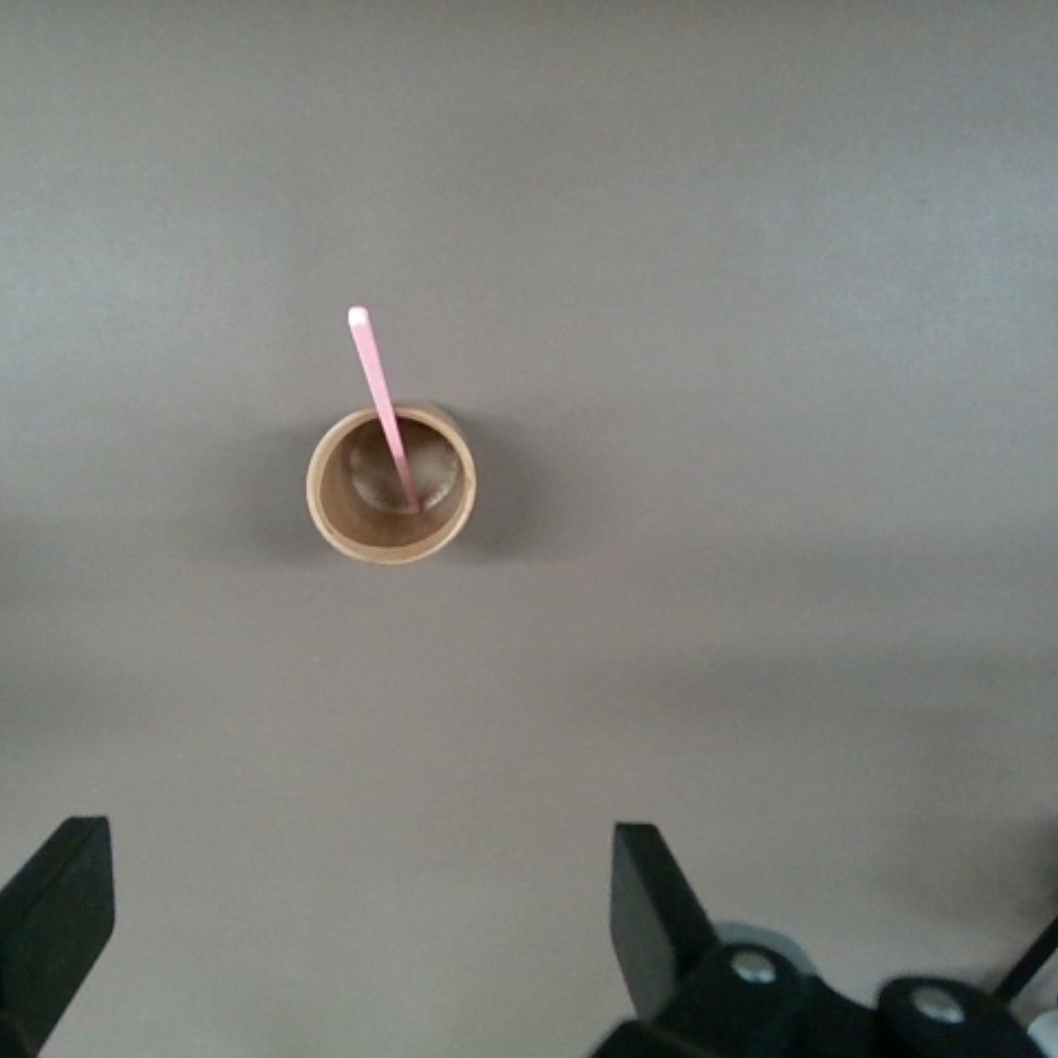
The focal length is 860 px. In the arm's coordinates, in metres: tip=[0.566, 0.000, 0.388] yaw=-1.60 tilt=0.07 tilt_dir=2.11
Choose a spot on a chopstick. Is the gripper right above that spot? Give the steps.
Chopstick: pixel (384, 408)
Going straight down, the gripper lands at: (438, 532)
Gap right in the picture ≈ -0.019 m
Gap up in the picture ≈ 0.080 m
Picture right, in the arm's axes = (cos(yaw), sin(yaw)) = (cos(-1.60), sin(-1.60)) = (-0.029, -1.000)
Picture up, in the arm's axes = (-sin(yaw), cos(yaw)) = (1.000, -0.029)
Move = gap right × picture right + gap up × picture up = -0.019 × (-0.029, -1.000) + 0.080 × (1.000, -0.029) = (0.081, 0.017) m
New position = tip + move = (0.566, 0.000) + (0.081, 0.017) = (0.647, 0.017) m
Distance to move = √(0.081² + 0.017²) = 0.083 m
Lined up (within 0.02 m)? 0.083 ≥ 0.02, so no
